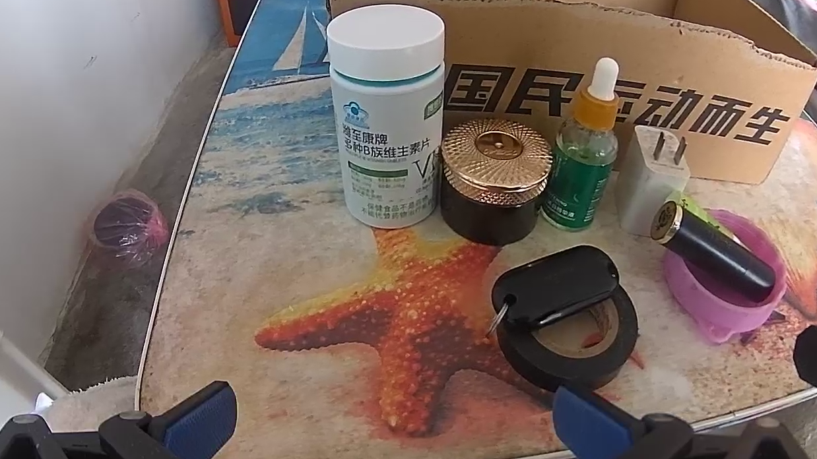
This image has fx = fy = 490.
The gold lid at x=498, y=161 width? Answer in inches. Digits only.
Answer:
2.1
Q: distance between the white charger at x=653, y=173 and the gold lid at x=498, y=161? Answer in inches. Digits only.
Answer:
3.3
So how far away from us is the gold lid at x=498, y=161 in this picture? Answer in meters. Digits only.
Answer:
0.227
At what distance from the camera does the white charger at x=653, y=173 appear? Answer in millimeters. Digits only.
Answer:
225
